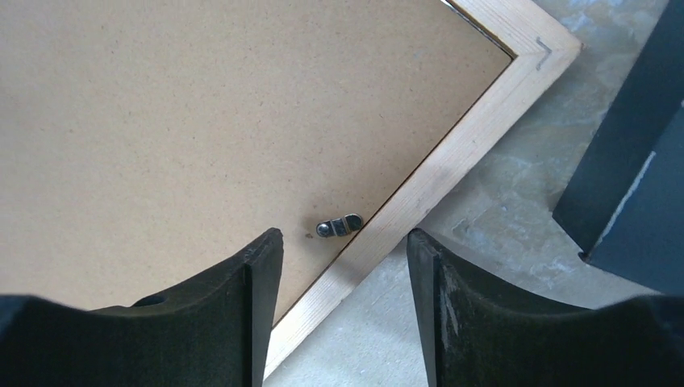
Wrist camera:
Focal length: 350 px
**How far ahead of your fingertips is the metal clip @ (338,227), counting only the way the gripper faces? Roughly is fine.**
It's 1 cm.

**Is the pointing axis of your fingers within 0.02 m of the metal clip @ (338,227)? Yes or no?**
yes

